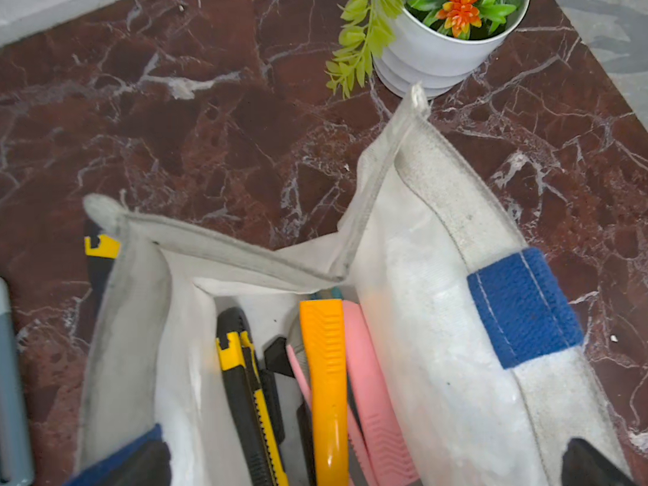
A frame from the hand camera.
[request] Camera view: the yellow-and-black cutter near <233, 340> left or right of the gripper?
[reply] left
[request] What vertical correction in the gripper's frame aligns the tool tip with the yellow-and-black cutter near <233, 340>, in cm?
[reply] down by 11.3
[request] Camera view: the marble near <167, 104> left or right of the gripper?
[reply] left
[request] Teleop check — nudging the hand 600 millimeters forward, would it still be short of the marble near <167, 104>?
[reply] no
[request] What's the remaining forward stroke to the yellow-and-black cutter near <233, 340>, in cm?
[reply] 17.2
